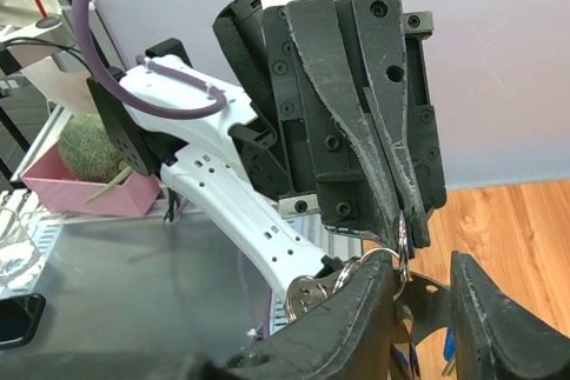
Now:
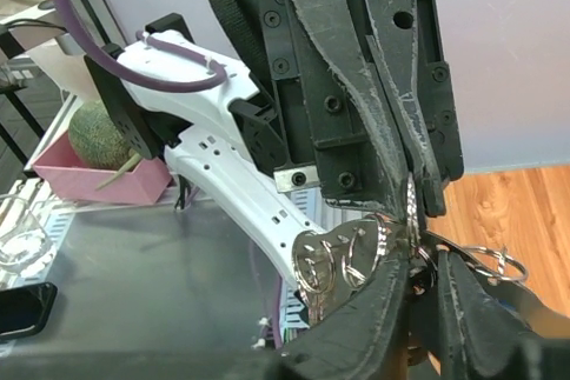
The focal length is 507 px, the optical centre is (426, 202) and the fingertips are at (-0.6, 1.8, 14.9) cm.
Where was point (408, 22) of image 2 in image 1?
[399, 76]
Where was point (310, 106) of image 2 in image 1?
[312, 144]
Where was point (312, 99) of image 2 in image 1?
[314, 138]
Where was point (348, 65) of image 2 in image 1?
[348, 114]
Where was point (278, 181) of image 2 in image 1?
[282, 208]
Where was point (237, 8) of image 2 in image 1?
[243, 48]
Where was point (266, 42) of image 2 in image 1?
[274, 87]
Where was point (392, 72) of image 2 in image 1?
[386, 121]
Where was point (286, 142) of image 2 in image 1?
[289, 173]
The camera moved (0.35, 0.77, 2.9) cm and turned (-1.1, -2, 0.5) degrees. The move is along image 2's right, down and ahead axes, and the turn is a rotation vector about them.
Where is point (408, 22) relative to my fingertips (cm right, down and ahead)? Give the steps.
In image 1: (399, 76)
Lens distortion: small
With the camera's turn undone = (399, 76) rotated by (1.1, 2, -0.5) degrees = (415, 66)
Disparity in y = 66 - 22 = 44 px
Pixels from centre = 66 - 202 = -136 px
Depth = (focal length * move down - pixels from centre * move ahead) / disparity = (507 * 0.77 - (-136) * 2.9) / 44 = (390.39 - (-394.4)) / 44 = 784.79 / 44 = 17.8 cm
Right of the camera = (x - centre x) * depth / focal length = (408 - 426) * 17.8 / 507 = -0.6 cm
Down from the camera = (y - centre y) * depth / focal length = (22 - 202) * 17.8 / 507 = -6.3 cm
Offset = (right, down, depth) - fingertips = (-0.6, -6.3, 17.8) - (-0.6, 1.8, 14.9) = (0.0, -8.1, 2.9) cm
Is that point where the fingertips would close? no
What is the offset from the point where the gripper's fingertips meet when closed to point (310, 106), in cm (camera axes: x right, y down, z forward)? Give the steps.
In image 1: (312, 144)
Lens distortion: small
With the camera's turn undone = (312, 144) rotated by (1.1, 2, -0.5) degrees = (330, 135)
Disparity in y = 135 - 106 = 29 px
Pixels from centre = 135 - 202 = -67 px
Depth = (focal length * move down - pixels from centre * move ahead) / disparity = (507 * 0.77 - (-67) * 2.9) / 29 = (390.39 - (-194.3)) / 29 = 584.69 / 29 = 20.2 cm
Right of the camera = (x - centre x) * depth / focal length = (310 - 426) * 20.2 / 507 = -4.6 cm
Down from the camera = (y - centre y) * depth / focal length = (106 - 202) * 20.2 / 507 = -3.8 cm
Offset = (right, down, depth) - fingertips = (-4.6, -3.8, 20.2) - (-0.6, 1.8, 14.9) = (-4.0, -5.6, 5.3) cm
Is that point where the fingertips would close? no
